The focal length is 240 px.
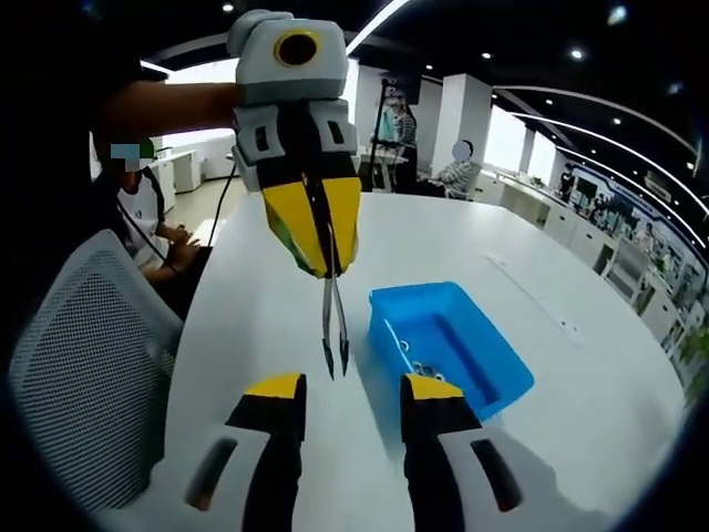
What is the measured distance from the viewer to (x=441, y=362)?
0.237 meters

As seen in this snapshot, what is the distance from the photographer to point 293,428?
6.4 cm

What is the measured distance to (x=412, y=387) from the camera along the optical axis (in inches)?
3.62

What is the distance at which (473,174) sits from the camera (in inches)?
79.37

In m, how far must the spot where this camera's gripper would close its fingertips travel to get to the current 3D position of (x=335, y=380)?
0.101

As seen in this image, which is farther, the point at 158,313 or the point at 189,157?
the point at 189,157

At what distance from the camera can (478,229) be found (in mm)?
629

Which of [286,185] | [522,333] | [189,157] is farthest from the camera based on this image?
[189,157]

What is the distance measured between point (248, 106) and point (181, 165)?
4.097 m

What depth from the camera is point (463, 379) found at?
21.8 centimetres

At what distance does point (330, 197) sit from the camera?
0.359 ft

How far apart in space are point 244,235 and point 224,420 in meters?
0.373

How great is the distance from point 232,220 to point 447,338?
517 mm

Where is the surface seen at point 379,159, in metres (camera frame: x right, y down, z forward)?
(0.222, -1.063, 2.039)

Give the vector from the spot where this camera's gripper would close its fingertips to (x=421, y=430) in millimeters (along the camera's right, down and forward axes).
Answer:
(18, -9, -63)

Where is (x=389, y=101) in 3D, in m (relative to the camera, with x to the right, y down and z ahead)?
(0.281, -1.428, 1.582)

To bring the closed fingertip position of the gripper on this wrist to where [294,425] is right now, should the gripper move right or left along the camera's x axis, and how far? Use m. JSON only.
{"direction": "left", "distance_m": 0.025}

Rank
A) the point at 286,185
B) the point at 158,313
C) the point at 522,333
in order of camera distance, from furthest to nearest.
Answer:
the point at 522,333
the point at 158,313
the point at 286,185

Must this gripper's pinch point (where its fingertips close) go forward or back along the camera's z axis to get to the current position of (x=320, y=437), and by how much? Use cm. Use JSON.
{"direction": "forward", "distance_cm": 3.5}

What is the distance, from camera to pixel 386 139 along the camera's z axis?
5.577 ft

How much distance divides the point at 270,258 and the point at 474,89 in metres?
4.553

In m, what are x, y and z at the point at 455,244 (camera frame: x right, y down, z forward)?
(0.234, -0.063, 0.512)

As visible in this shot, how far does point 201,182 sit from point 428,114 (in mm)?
4409

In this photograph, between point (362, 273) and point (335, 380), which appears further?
point (362, 273)

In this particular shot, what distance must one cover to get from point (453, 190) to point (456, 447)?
7.651 ft

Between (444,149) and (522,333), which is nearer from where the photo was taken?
(522,333)

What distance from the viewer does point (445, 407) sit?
73 mm
